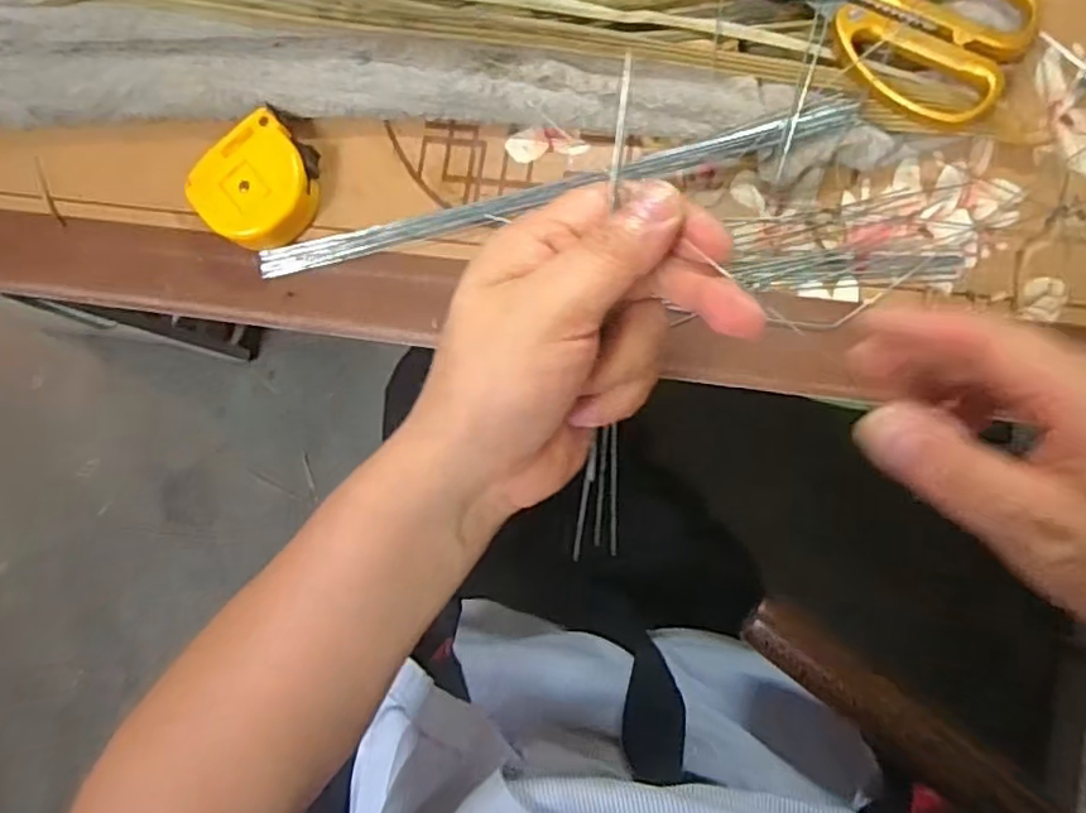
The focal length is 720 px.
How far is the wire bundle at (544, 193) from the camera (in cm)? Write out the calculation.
Endpoints: (261, 268), (857, 107)
Real size ≈ 30.2 cm
Size in pixels = √((857 - 261)² + (268 - 107)²) = 617 px
Depth = focal length × real size / size in pixels = 720 × 30.2 / 617 = 35.2 cm
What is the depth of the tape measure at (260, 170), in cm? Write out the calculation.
Endpoints: (218, 235), (309, 146)
Real size ≈ 6.5 cm
Size in pixels = √((309 - 218)² + (235 - 146)²) = 127 px
Depth = focal length × real size / size in pixels = 720 × 6.5 / 127 = 36.9 cm
